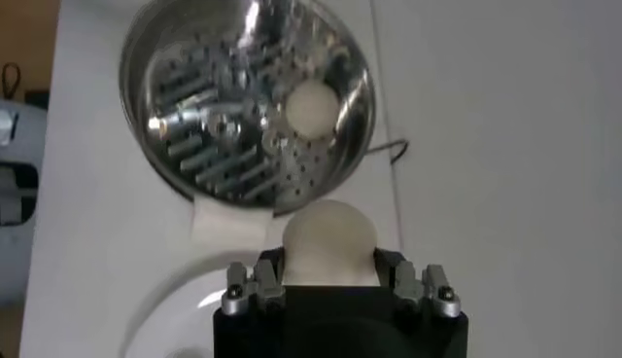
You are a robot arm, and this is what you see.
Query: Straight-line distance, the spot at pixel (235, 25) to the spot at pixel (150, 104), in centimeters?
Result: About 16.9 centimeters, straight-line.
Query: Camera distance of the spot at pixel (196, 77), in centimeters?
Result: I'd estimate 42.1 centimeters.
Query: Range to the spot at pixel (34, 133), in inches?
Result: The spot at pixel (34, 133) sits about 36.1 inches away.
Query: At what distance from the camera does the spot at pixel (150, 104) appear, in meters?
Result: It's 0.387 meters away.
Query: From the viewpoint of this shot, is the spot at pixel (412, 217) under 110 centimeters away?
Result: Yes
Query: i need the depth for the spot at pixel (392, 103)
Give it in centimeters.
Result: It's about 68.8 centimeters away.
